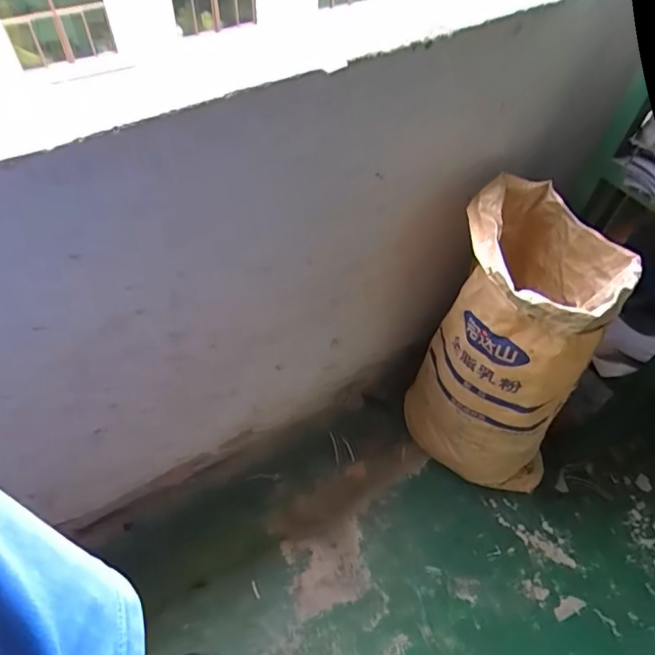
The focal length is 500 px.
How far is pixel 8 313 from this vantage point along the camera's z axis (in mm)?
643

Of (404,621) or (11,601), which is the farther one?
(404,621)

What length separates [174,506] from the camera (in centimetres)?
128.6

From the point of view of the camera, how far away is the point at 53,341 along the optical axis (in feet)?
2.350

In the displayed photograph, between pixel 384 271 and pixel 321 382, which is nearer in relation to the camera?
pixel 384 271

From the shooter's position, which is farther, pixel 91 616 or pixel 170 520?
pixel 170 520

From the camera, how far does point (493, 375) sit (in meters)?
0.960

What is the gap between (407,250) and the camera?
1.168 m

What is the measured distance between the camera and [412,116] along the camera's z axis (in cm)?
84.5

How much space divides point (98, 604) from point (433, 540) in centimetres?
118.0

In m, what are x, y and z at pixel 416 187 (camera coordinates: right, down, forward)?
(0.179, -0.283, 1.024)

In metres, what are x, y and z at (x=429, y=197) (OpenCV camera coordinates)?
(0.216, -0.276, 1.074)

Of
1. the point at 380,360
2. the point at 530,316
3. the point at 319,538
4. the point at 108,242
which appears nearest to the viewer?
the point at 108,242

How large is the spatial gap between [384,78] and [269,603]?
1.135 m

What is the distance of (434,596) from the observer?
4.046ft

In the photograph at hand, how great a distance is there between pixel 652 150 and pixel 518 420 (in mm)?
533

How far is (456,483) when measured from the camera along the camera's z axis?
4.547ft

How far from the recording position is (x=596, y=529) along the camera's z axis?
1355mm

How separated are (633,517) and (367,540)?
2.448 feet

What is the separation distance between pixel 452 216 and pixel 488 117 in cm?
23.7

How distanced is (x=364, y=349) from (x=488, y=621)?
72.8cm

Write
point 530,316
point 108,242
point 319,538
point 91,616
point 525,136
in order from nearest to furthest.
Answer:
1. point 91,616
2. point 108,242
3. point 530,316
4. point 525,136
5. point 319,538

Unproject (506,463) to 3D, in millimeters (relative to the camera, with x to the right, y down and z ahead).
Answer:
(439, 334, 1238)
